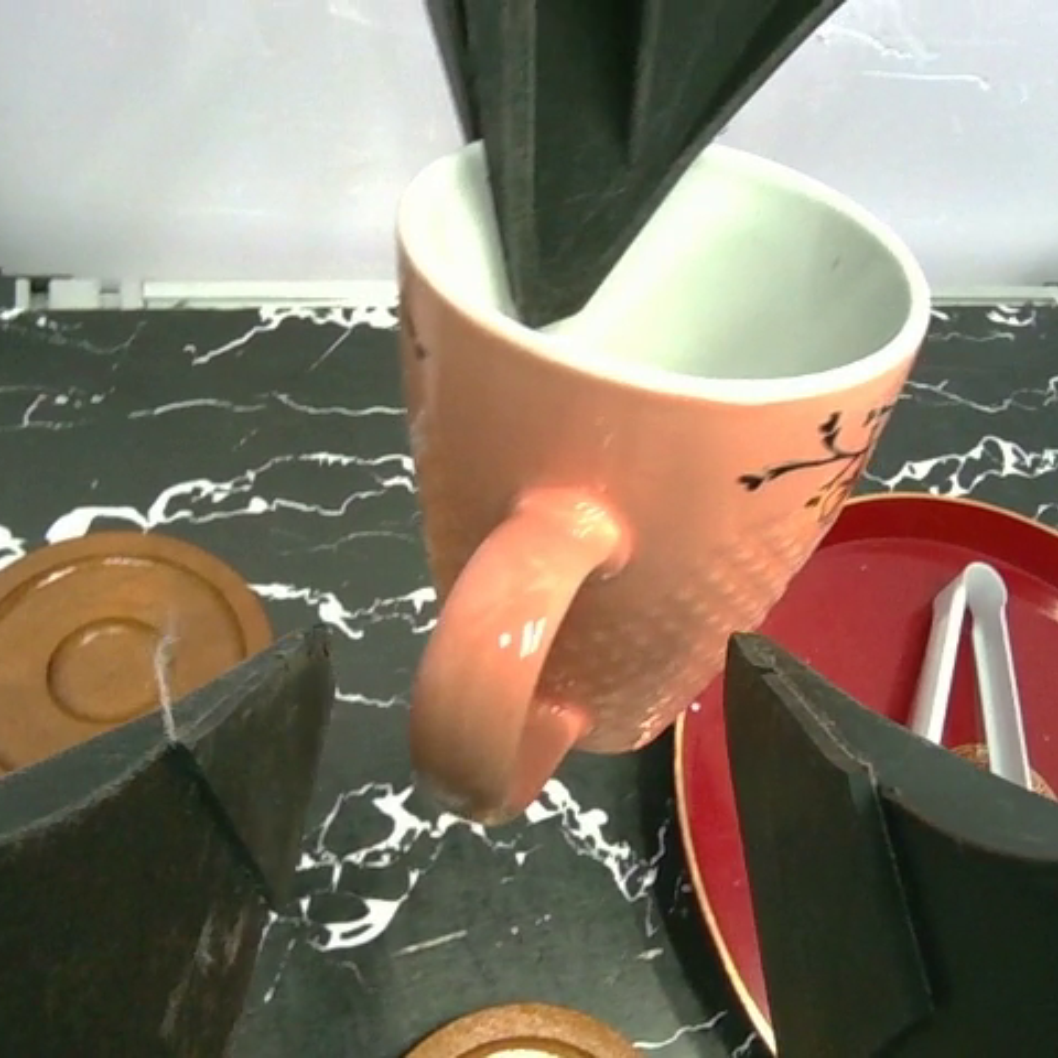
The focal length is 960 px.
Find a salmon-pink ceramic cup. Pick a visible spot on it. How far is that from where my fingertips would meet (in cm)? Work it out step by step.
Where the fingertips would meet: pixel (519, 652), depth ≈ 14.9 cm
Salmon-pink ceramic cup: pixel (642, 439), depth ≈ 12.2 cm
Ahead = object depth - fingertip depth = 12.2 - 14.9 = -2.7 cm
Right of the fingertips ≈ 1.7 cm
Down from the fingertips ≈ -3.0 cm
Distance = √(ahead² + right² + down²) = √((-2.7)² + 1.7² + (-3.0)²) = 4.4 cm
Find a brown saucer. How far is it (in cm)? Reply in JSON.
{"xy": [58, 627], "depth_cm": 33.2}
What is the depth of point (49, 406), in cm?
38.8
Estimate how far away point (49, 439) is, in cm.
38.0
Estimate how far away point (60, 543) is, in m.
0.346
